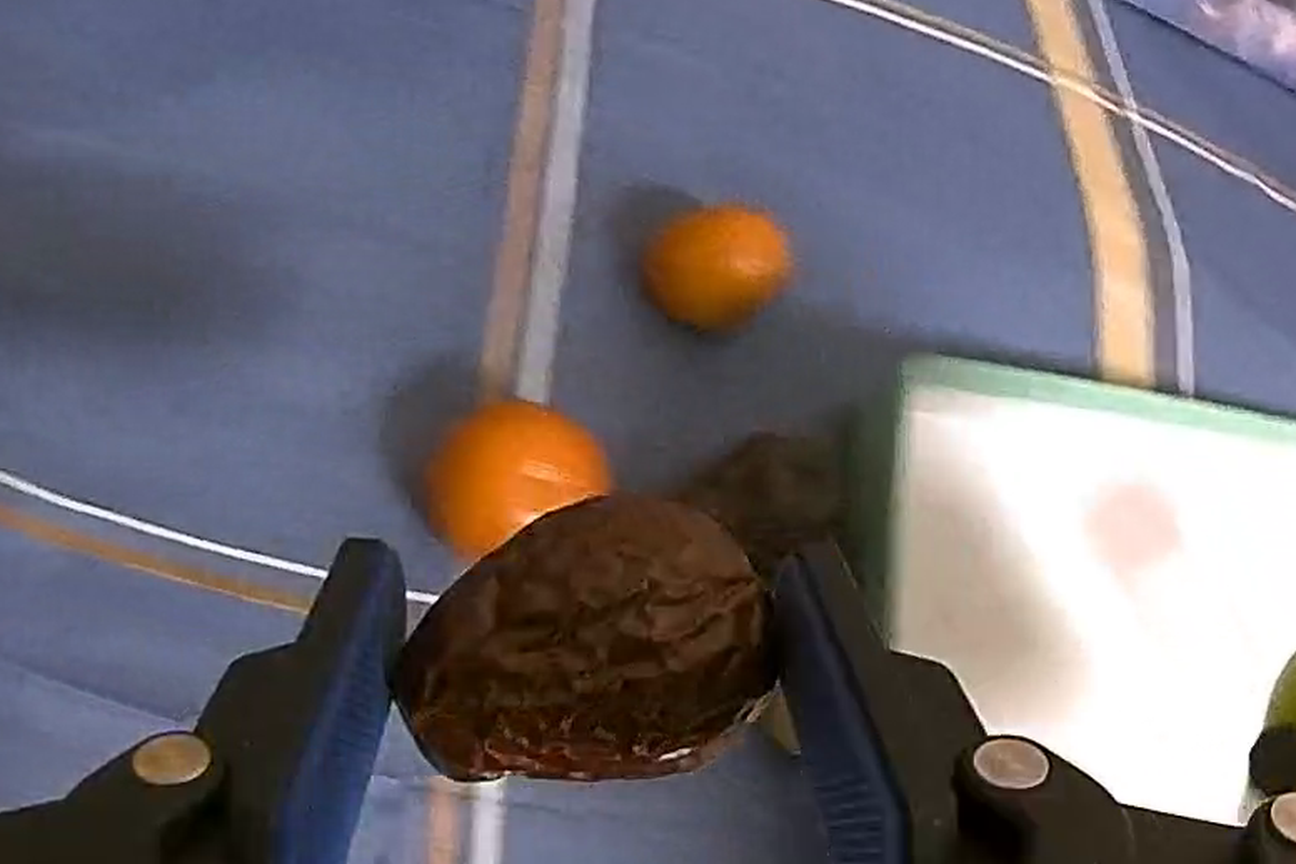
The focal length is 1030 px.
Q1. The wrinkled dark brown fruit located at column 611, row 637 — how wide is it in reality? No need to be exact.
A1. 0.04 m

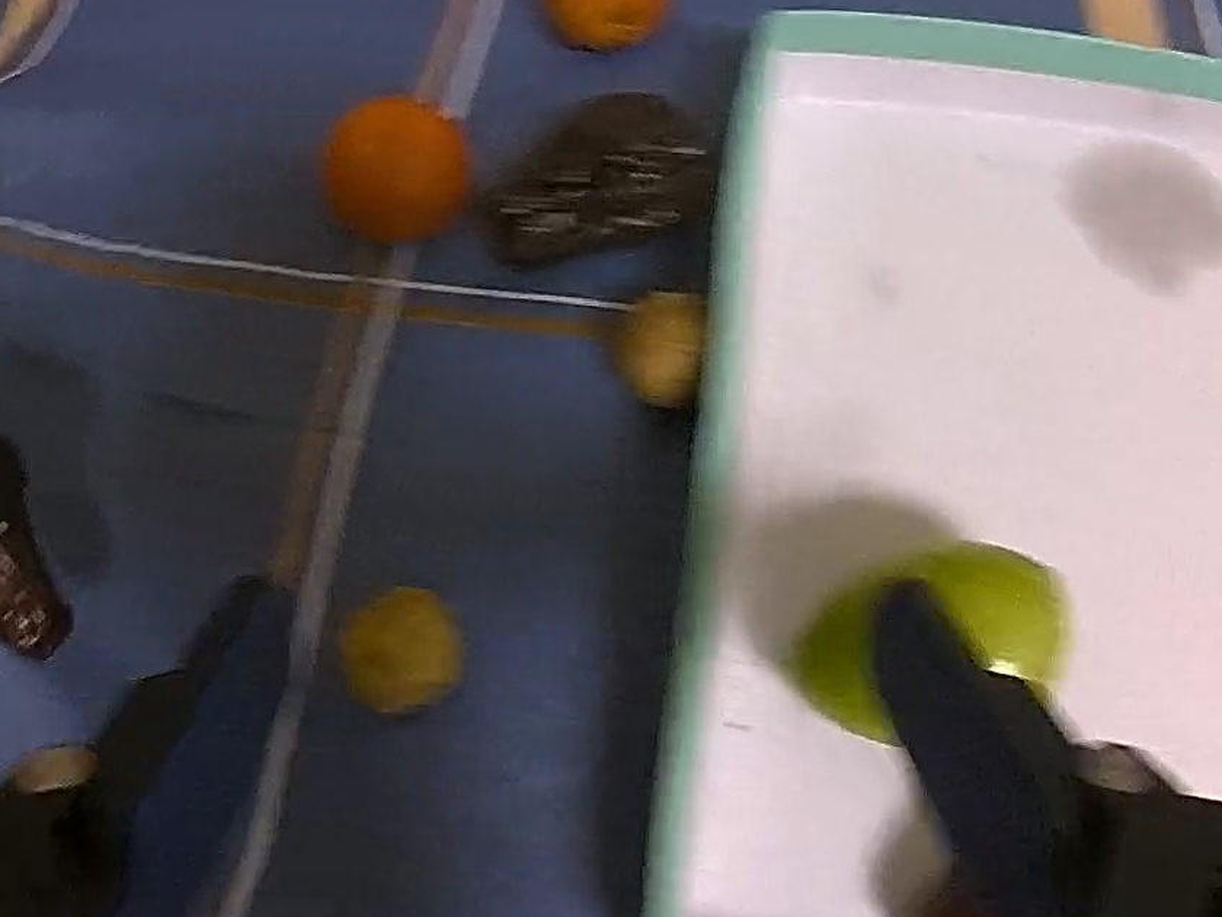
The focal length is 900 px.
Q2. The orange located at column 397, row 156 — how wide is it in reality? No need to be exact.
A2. 0.04 m

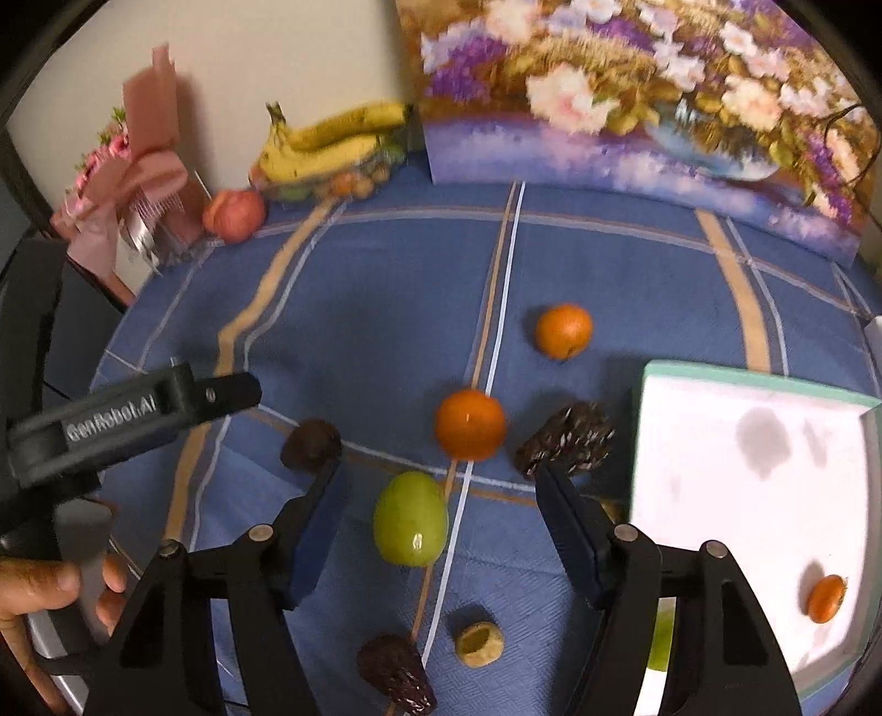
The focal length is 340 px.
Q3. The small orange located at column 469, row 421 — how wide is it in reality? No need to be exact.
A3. 0.04 m

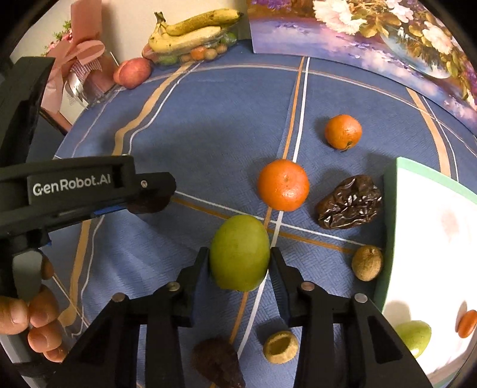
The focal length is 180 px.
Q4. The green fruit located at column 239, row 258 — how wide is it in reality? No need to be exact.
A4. 0.04 m

